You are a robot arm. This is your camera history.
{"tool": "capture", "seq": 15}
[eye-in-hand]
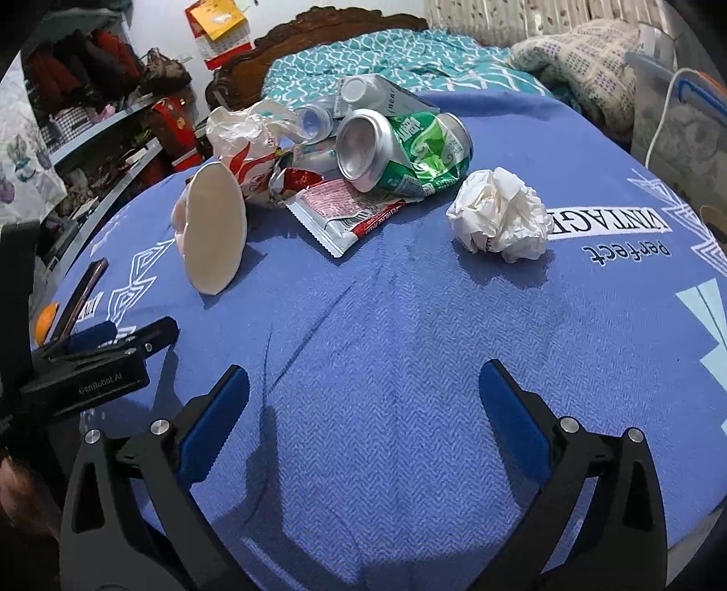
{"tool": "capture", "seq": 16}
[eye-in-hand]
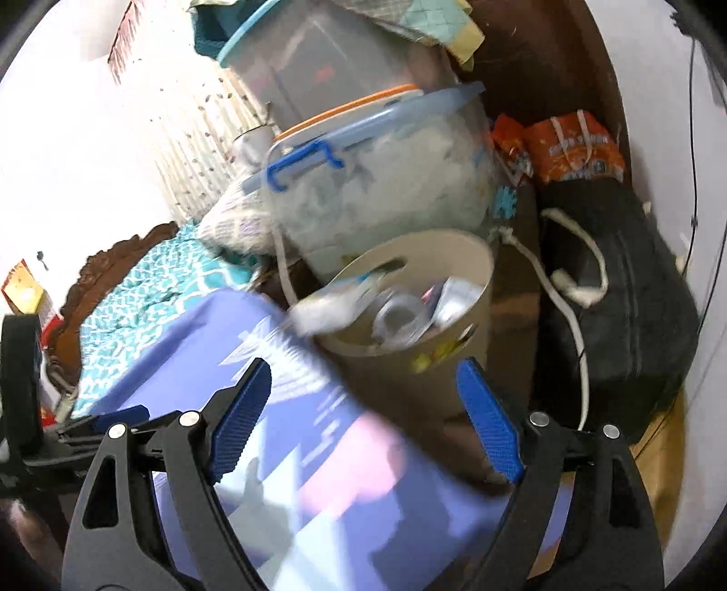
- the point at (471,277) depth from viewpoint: 31.0 cm.
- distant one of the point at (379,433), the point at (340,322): The point at (340,322).
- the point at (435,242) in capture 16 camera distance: 36.4 cm.
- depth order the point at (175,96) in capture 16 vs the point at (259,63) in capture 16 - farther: The point at (175,96) in capture 16.
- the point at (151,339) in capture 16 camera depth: 57.9 cm.
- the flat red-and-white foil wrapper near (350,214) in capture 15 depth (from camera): 18.8 cm.
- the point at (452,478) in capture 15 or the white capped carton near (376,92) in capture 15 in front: The point at (452,478) in capture 15.
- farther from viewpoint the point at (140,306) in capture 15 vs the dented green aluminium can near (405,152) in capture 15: The point at (140,306) in capture 15.
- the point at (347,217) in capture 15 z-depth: 18.5 cm.
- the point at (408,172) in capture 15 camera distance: 17.0 cm.
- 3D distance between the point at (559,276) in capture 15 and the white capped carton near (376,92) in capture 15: 19.7 cm.
